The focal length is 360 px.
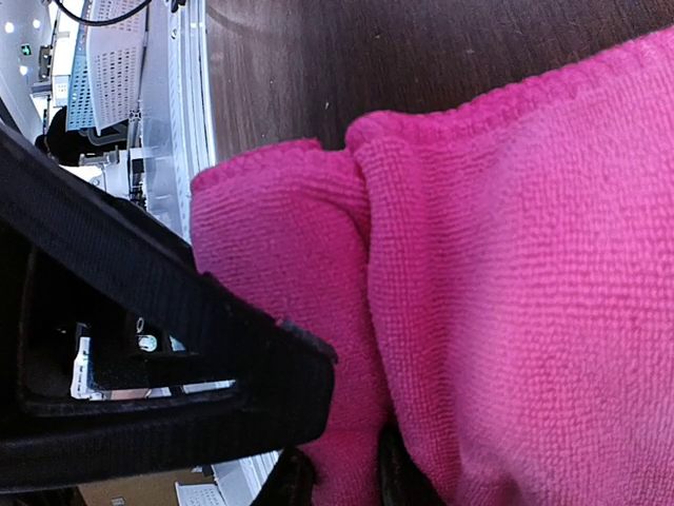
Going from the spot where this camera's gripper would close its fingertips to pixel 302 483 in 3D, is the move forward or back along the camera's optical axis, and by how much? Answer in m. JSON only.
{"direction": "back", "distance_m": 0.025}

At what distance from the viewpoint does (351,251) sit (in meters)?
0.07

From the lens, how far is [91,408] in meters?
0.05

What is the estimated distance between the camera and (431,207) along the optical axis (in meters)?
0.07

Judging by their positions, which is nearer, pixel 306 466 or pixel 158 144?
pixel 306 466

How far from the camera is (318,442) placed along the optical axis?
2.89 inches

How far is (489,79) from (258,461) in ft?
1.02

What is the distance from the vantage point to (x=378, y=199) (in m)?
0.07

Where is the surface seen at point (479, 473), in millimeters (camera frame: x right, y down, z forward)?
(29, 47, 61)

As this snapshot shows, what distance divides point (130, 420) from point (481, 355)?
0.202 feet

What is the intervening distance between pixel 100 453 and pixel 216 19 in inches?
9.01

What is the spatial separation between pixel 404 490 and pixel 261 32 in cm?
16.8

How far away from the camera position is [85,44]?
0.44 metres

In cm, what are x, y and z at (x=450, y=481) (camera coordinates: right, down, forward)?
(2.5, 5.2, 6.7)

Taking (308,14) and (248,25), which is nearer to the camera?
(308,14)

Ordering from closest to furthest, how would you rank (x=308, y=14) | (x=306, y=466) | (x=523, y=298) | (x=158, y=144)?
(x=523, y=298) < (x=306, y=466) < (x=308, y=14) < (x=158, y=144)

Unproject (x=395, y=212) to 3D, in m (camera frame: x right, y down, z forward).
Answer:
(0.010, -0.007, 0.066)

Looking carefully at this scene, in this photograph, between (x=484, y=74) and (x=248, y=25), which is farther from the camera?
(x=248, y=25)

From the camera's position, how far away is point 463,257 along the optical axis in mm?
65

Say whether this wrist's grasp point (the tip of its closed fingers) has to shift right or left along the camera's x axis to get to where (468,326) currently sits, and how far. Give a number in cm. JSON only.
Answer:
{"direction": "right", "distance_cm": 2.2}

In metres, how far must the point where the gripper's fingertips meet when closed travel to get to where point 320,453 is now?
0.02

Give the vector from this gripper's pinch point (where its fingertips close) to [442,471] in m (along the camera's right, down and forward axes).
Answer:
(0.021, -0.005, -0.025)

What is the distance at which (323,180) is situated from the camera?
0.216ft

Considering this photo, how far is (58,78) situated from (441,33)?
154.85 inches

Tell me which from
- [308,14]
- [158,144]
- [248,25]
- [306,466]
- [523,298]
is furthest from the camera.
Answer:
[158,144]

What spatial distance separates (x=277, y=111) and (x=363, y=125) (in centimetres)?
7.5

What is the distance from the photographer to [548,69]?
50 millimetres
